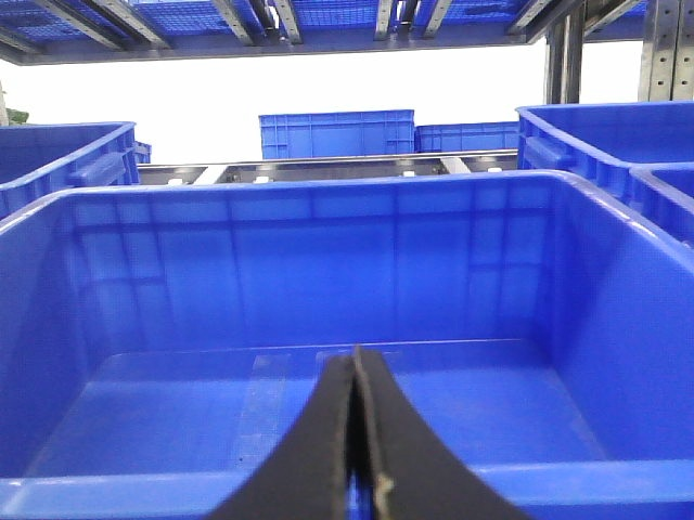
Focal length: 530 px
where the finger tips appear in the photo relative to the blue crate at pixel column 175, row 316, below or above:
below
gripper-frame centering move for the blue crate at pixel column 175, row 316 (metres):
0.159 left, 0.159 down
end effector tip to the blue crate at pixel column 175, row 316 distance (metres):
0.404
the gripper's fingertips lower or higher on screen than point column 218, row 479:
higher
